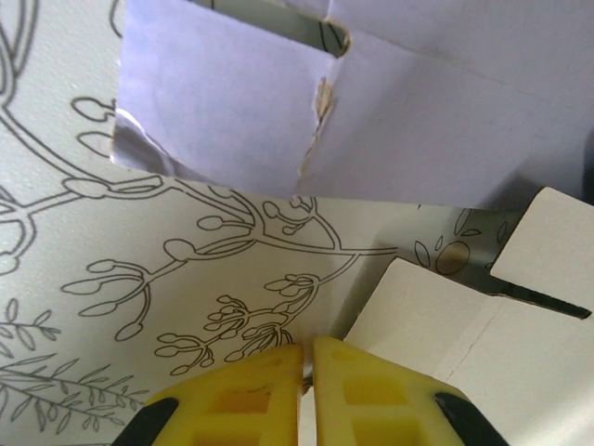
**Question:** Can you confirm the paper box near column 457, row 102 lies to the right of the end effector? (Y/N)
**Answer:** Y.

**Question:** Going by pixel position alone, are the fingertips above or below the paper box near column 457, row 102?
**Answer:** Below.

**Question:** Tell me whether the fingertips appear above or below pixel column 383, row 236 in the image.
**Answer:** Below.

